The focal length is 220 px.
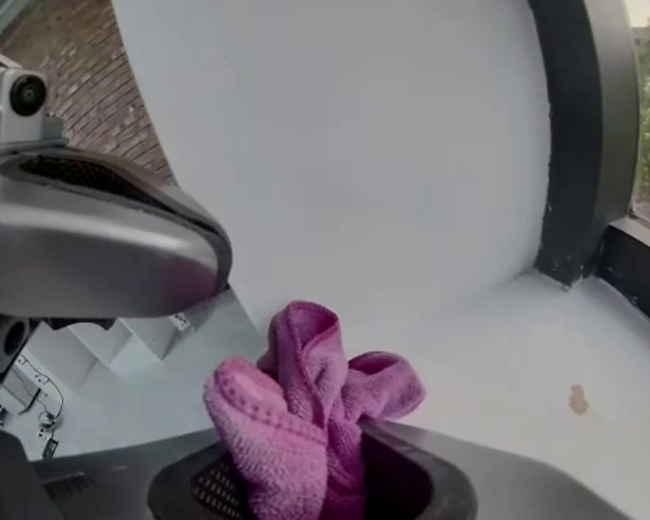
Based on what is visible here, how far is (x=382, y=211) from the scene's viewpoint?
0.124m

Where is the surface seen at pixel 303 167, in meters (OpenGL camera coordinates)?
(-0.010, 0.047, -0.108)

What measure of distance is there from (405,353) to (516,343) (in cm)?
7.8

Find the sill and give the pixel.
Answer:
(533, 342)

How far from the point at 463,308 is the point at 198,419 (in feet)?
2.588

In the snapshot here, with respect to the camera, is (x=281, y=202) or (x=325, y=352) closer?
(x=325, y=352)

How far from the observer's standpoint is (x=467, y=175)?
0.125 metres

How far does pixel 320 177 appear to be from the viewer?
4.41 inches

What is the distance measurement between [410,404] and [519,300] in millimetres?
133

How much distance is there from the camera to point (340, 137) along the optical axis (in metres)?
0.108

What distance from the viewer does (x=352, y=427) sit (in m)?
0.068

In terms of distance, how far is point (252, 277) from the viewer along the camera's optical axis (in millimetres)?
120

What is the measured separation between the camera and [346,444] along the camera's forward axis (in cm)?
6.1

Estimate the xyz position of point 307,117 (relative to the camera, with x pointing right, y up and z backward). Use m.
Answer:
(-0.008, 0.070, -0.101)

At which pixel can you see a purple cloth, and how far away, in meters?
(309,422), 0.061 meters

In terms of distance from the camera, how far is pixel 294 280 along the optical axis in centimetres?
12.7

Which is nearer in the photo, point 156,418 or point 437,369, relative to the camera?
point 437,369

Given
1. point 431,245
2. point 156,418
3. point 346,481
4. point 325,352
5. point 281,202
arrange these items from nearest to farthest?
point 346,481
point 325,352
point 281,202
point 431,245
point 156,418

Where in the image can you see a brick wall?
[67,35]

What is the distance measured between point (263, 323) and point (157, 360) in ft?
3.492
